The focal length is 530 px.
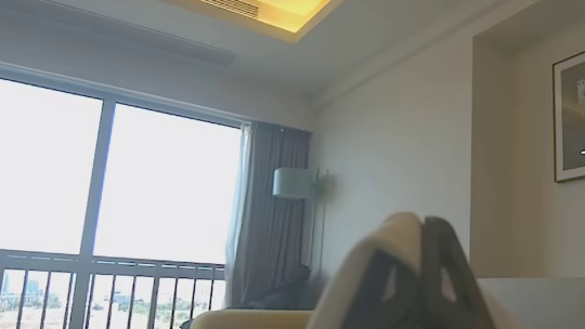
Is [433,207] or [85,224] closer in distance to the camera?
[433,207]

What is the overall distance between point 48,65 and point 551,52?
274.9 cm

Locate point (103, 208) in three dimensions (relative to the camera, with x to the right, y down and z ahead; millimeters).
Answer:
(-1103, 267, 3570)

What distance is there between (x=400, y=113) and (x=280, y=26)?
851 mm

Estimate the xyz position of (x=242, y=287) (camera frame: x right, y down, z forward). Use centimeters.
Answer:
(-31.1, 79.8, 361.3)

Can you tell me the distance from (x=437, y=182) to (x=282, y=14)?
54.99 inches

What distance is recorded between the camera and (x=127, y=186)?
143.39 inches

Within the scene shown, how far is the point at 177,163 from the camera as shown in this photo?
148.52 inches

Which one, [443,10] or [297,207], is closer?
[443,10]

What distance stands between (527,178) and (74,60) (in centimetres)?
263.4

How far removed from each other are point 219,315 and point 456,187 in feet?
4.37

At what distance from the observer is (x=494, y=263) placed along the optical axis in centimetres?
223.2

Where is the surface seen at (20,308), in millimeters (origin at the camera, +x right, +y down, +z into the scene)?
(-1447, 792, 3305)

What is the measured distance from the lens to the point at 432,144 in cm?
260.3

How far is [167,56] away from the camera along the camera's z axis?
361.5cm

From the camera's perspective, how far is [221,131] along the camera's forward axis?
154.36 inches

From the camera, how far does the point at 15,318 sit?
3.29 metres

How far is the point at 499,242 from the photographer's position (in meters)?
2.27

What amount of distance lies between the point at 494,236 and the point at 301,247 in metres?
1.66

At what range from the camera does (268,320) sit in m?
2.79

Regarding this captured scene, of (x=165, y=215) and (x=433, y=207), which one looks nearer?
(x=433, y=207)
